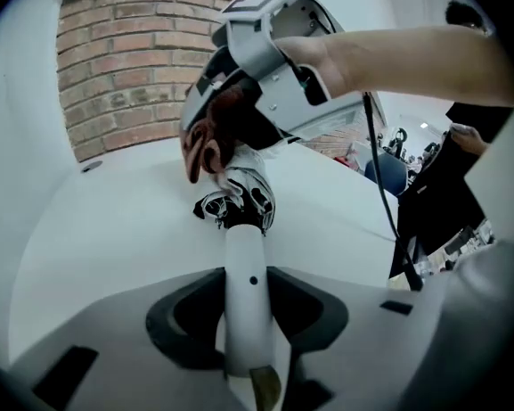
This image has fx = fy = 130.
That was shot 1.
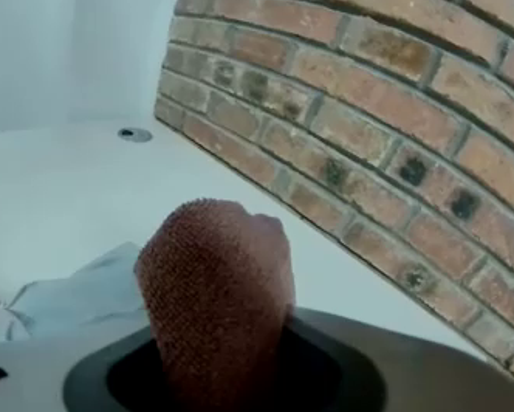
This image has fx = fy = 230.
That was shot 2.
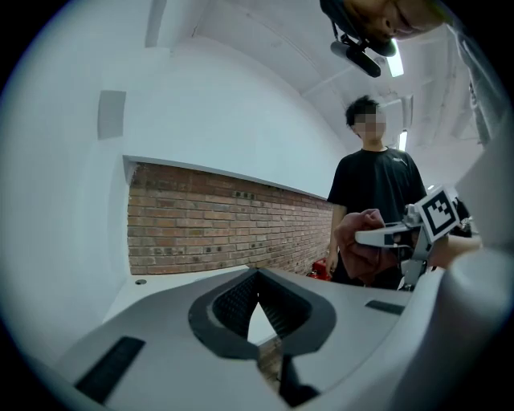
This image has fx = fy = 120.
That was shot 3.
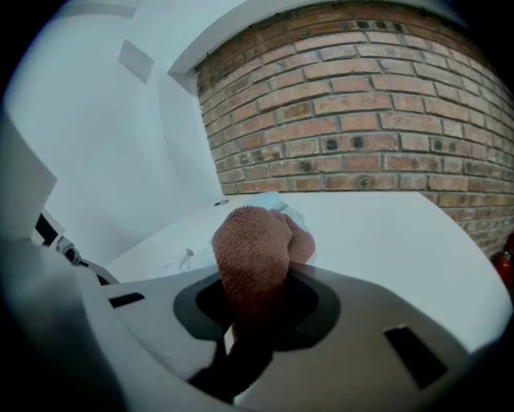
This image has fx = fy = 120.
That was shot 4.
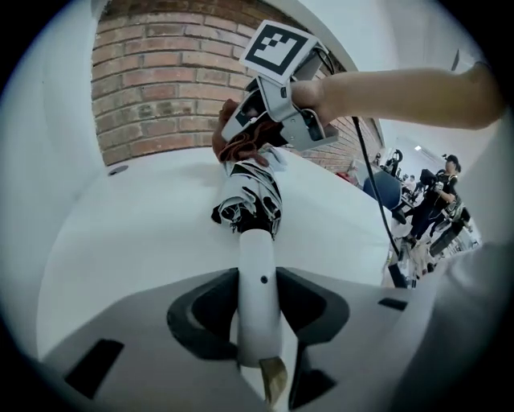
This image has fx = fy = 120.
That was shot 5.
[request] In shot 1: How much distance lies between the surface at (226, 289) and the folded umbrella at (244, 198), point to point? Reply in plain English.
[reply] The surface at (226, 289) and the folded umbrella at (244, 198) sit about 3.1 inches from each other.
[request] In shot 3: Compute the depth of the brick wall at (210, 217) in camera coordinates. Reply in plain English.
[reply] The photo places the brick wall at (210, 217) at a depth of 32.5 inches.
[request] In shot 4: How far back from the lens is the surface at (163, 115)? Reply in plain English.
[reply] From where the picture was taken, the surface at (163, 115) is about 14.8 inches away.
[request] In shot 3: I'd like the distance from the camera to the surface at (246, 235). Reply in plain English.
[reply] The surface at (246, 235) lies at roughly 38.5 inches from the camera.
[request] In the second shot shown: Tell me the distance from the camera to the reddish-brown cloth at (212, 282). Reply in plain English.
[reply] The camera sees the reddish-brown cloth at (212, 282) at a depth of 2.4 inches.
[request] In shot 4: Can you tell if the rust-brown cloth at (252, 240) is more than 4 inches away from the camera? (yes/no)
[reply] no
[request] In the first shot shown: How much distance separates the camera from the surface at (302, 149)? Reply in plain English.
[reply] The scene depth at the surface at (302, 149) is 18.5 inches.
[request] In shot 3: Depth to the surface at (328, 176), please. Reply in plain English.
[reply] The distance between the lens and the surface at (328, 176) is 67.9 inches.
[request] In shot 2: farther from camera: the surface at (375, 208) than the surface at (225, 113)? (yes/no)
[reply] no
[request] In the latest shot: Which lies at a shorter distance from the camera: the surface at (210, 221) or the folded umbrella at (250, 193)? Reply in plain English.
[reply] The surface at (210, 221) and the folded umbrella at (250, 193) differ in depth, and the closer of them is the folded umbrella at (250, 193).
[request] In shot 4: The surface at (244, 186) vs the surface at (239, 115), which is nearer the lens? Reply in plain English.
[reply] The surface at (244, 186) and the surface at (239, 115) differ in depth, and the closer of them is the surface at (239, 115).
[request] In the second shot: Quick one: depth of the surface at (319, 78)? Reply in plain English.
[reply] The camera sees the surface at (319, 78) at a depth of 11.8 inches.
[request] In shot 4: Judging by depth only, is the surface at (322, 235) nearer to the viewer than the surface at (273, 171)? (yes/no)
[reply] yes
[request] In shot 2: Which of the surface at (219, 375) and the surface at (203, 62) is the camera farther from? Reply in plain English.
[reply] Of the surface at (219, 375) and the surface at (203, 62), the one with the larger depth is the surface at (203, 62).
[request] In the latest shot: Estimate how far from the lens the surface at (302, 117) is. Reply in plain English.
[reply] The surface at (302, 117) sits 4.9 inches from the camera.
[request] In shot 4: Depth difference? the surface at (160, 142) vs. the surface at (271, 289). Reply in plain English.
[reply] The depth gap between the surface at (271, 289) and the farther surface at (160, 142) is 12.4 inches.
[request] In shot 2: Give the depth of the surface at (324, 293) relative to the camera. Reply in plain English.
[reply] The depth of the surface at (324, 293) is 10.9 inches.
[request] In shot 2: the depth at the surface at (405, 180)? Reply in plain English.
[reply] The camera sees the surface at (405, 180) at a depth of 11.3 inches.
